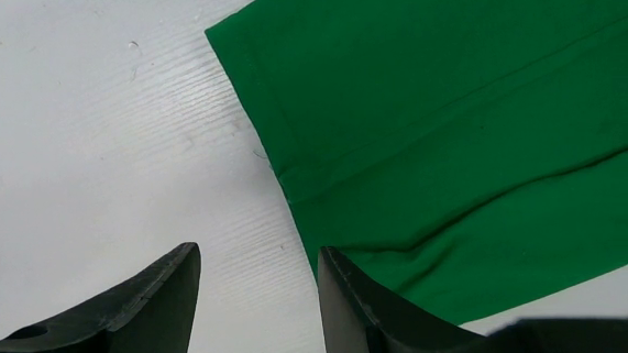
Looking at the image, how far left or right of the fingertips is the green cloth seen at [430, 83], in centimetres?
Roughly 9.7 cm to the right for the green cloth seen at [430, 83].

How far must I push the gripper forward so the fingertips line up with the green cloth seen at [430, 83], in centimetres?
13.4 cm in the pointing direction.

